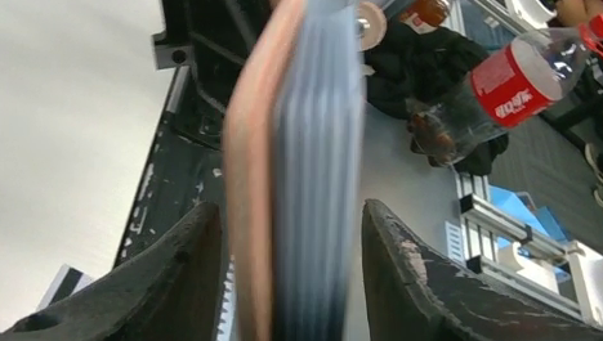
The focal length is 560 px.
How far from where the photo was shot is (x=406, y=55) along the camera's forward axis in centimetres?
91.2

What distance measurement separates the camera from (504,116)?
2.601 ft

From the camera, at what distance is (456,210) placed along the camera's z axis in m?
0.907

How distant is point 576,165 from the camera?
3.591 metres

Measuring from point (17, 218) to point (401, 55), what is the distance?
0.635m

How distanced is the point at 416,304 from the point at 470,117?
2.601 ft

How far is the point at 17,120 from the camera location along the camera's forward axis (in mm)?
528

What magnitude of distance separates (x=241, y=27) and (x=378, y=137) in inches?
27.73

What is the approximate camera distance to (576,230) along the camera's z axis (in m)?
3.123

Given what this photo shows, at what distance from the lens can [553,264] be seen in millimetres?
1006

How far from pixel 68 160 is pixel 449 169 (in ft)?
2.066

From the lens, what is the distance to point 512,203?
224.3cm

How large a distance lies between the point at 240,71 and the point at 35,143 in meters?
0.394

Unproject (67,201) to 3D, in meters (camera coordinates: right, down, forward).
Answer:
(-0.221, 0.029, 0.525)

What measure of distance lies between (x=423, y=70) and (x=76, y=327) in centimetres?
90.0

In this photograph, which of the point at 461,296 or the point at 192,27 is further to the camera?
the point at 192,27

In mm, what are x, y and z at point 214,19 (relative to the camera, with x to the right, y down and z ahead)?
(-32, -56, 203)

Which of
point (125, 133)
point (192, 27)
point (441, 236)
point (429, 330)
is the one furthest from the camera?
point (441, 236)

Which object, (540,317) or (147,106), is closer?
(540,317)

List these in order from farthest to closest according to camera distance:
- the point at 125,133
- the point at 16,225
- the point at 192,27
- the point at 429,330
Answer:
the point at 125,133 > the point at 16,225 > the point at 192,27 > the point at 429,330

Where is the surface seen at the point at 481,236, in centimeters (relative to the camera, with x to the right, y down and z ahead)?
(29.1, 10.6, 91.3)

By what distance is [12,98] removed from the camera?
0.535 meters

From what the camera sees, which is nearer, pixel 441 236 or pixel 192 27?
pixel 192 27
